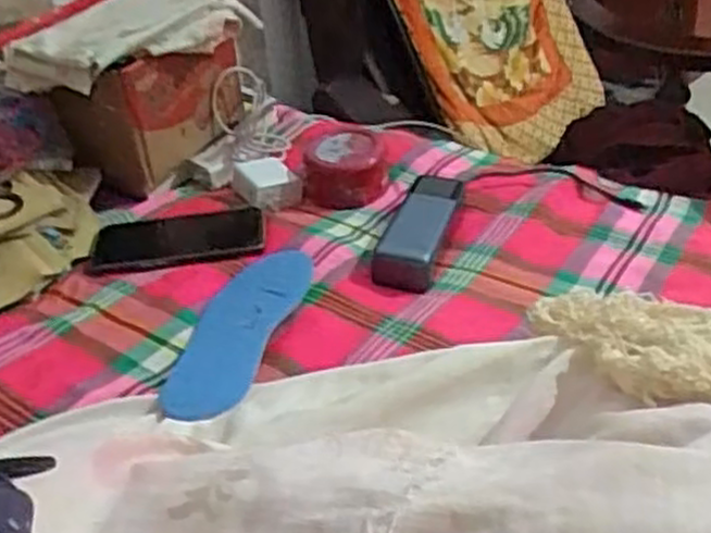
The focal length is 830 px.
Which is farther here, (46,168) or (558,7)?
(558,7)

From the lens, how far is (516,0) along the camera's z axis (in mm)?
1435

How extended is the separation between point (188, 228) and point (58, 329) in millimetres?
195

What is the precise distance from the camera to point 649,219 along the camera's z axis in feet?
2.656

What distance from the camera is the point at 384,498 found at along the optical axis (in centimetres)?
36.5

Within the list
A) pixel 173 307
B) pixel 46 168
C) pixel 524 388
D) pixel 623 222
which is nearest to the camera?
pixel 524 388

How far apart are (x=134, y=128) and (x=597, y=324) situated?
0.559m

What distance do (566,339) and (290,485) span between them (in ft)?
0.809

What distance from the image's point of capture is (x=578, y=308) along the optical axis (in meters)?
0.589

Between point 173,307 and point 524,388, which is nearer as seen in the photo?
point 524,388

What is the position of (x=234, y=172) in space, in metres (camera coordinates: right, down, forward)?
(-0.132, -0.104, 0.926)

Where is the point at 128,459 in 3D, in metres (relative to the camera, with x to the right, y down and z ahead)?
(-0.122, 0.104, 0.466)

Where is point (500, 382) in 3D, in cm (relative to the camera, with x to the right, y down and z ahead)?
(9.8, 7.8, 55.9)

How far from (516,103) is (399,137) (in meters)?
0.456

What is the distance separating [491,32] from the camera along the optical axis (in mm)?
1416

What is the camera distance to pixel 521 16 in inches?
56.15

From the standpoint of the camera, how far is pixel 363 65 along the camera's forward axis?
1.244 meters

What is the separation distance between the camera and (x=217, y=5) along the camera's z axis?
92.6cm

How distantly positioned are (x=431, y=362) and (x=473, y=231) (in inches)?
10.49

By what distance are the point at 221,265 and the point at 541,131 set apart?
2.587 feet

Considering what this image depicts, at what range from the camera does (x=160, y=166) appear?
968mm

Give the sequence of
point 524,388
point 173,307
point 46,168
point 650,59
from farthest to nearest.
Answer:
1. point 650,59
2. point 46,168
3. point 173,307
4. point 524,388

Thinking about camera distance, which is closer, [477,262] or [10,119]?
[477,262]
